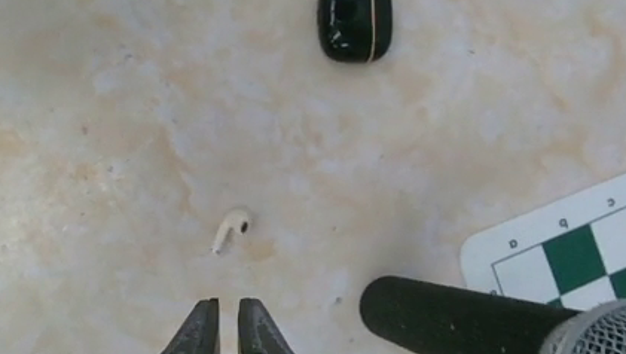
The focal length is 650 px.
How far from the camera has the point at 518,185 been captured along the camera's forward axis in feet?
1.411

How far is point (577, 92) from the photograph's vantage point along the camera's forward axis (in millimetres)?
446

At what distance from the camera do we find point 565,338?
204mm

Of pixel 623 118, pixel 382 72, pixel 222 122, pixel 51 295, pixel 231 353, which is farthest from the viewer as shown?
pixel 623 118

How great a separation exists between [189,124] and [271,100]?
0.052m

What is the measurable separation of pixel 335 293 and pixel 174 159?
0.127 m

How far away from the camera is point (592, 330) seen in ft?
0.656

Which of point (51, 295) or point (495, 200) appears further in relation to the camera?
point (495, 200)

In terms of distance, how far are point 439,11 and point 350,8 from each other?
7.0cm

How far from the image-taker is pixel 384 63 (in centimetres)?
41.5

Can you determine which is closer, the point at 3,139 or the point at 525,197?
the point at 3,139

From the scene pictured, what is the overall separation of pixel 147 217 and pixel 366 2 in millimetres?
180

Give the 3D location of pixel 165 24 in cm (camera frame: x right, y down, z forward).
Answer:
(-8.9, -9.1, 38.4)

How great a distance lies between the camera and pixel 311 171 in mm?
398

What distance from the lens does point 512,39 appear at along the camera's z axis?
1.435 feet

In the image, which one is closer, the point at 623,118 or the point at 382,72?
the point at 382,72

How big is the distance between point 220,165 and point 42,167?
104 millimetres

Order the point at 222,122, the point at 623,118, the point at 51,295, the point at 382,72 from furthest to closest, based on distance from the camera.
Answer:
the point at 623,118, the point at 382,72, the point at 222,122, the point at 51,295

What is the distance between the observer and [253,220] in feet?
1.269

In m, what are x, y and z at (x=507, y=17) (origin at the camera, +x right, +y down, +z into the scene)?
(0.124, -0.103, 0.438)

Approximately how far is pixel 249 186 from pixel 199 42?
0.091m

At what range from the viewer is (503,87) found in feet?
1.421

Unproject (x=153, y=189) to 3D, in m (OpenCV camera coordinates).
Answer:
(-0.095, 0.007, 0.374)
